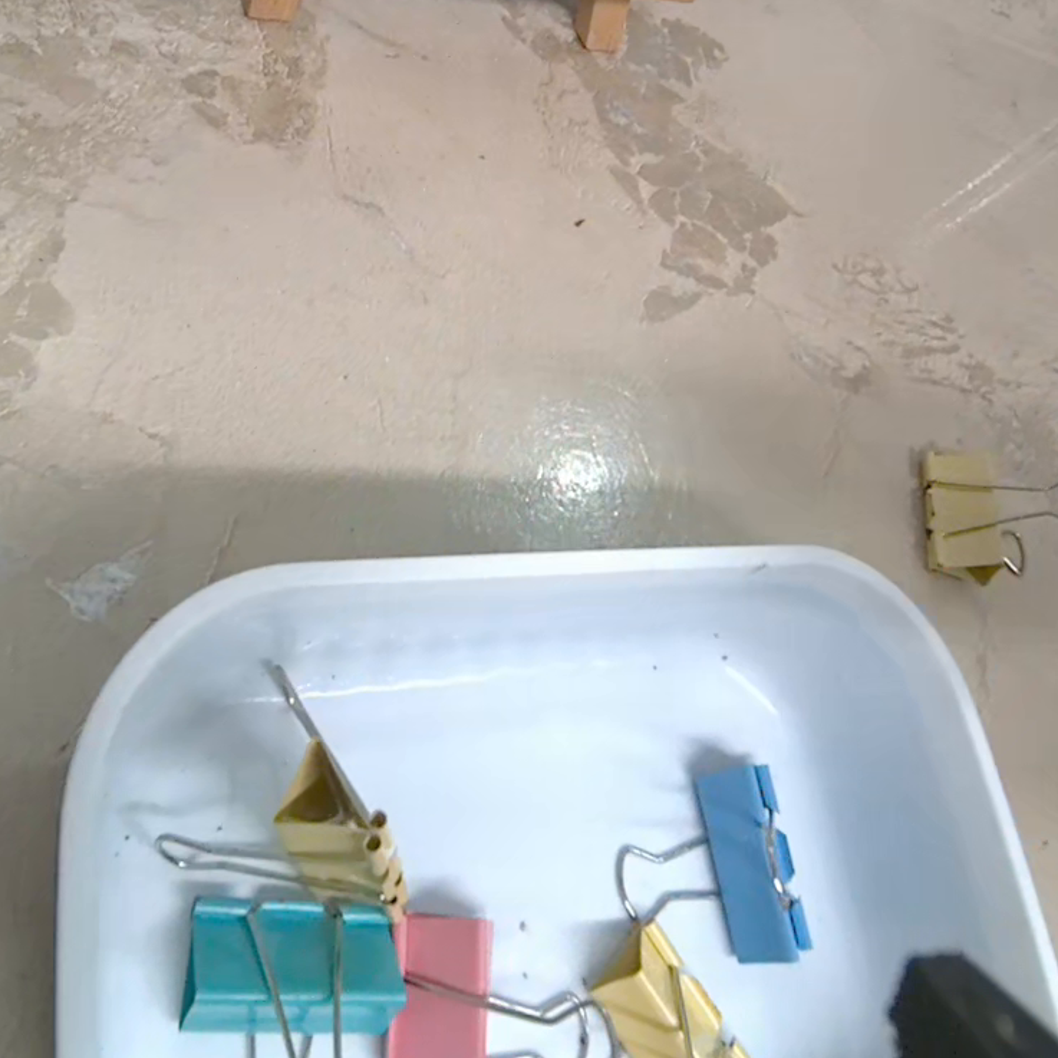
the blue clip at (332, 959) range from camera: 23 cm
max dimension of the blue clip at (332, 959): 5 cm
